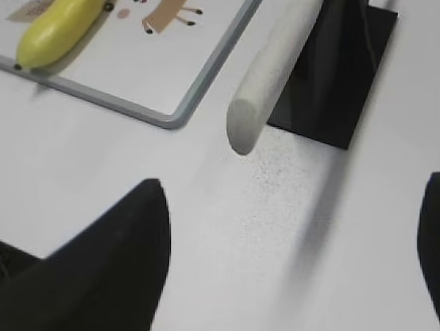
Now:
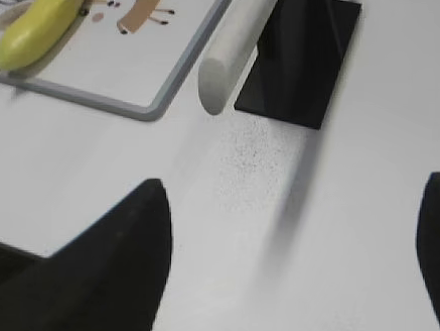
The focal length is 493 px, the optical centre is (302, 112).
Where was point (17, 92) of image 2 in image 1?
[39, 89]
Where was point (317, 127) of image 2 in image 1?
[345, 147]
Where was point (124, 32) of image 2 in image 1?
[149, 32]
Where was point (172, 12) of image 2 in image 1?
[200, 12]
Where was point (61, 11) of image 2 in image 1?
[86, 7]
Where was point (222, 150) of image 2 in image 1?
[244, 167]
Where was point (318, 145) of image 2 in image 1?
[345, 167]
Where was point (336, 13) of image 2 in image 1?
[370, 22]
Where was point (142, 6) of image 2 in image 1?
[169, 4]
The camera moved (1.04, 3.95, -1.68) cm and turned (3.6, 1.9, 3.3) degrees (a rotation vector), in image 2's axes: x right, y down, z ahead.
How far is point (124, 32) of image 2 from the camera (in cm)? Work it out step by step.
In image 1: (149, 32)
Lens distortion: small
Corrected for the turn = (149, 32) rotated by (-3.6, -1.9, -3.3) degrees = (129, 72)
Parallax in y = 72 - 32 = 40 px
Pixels from centre = 72 - 112 = -40 px
Depth = (focal length * move down - pixels from centre * move ahead) / parallax = (493 * 3.95 - (-40) * (-1.68)) / 40 = (1947.35 - 67.2) / 40 = 1880.15 / 40 = 47.0 cm
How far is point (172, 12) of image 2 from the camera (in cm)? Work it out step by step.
In image 1: (200, 12)
Lens distortion: small
Corrected for the turn = (200, 12) rotated by (-3.6, -1.9, -3.3) degrees = (179, 50)
Parallax in y = 50 - 12 = 38 px
Pixels from centre = 50 - 112 = -62 px
Depth = (focal length * move down - pixels from centre * move ahead) / parallax = (493 * 3.95 - (-62) * (-1.68)) / 38 = (1947.35 - 104.16) / 38 = 1843.19 / 38 = 48.5 cm
